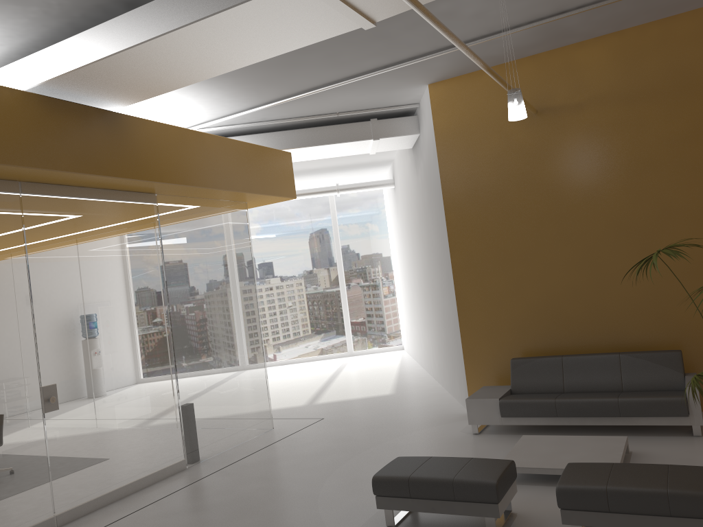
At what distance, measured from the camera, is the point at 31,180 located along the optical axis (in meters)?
5.84

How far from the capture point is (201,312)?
7.72 m

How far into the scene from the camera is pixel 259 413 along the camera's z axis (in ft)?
27.9

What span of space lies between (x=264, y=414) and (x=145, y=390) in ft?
7.18

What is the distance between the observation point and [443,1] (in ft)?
19.1

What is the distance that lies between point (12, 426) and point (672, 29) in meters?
7.98

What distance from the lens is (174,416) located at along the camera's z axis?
7132 mm

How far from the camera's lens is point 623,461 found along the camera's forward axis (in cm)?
560

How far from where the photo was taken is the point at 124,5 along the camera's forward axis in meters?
5.15

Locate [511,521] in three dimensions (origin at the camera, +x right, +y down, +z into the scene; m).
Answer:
(1.20, 1.95, 4.59)

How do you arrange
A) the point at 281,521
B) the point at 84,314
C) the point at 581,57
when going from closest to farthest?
the point at 281,521, the point at 84,314, the point at 581,57

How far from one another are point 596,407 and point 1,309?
5906mm

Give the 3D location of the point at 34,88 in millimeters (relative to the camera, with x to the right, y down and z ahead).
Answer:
(-2887, -1592, 5547)

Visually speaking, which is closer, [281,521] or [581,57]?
[281,521]

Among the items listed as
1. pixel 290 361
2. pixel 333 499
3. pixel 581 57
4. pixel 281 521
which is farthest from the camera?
pixel 290 361

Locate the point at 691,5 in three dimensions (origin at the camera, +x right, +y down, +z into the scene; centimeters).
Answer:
(373, -283, 668)

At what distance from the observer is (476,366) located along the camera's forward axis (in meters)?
8.12

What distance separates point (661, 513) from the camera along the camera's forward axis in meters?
3.78

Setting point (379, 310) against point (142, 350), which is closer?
point (142, 350)

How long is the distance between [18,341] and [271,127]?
16.9ft

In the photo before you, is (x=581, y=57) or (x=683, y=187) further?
(x=581, y=57)

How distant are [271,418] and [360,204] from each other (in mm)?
8660

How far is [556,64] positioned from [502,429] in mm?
4501
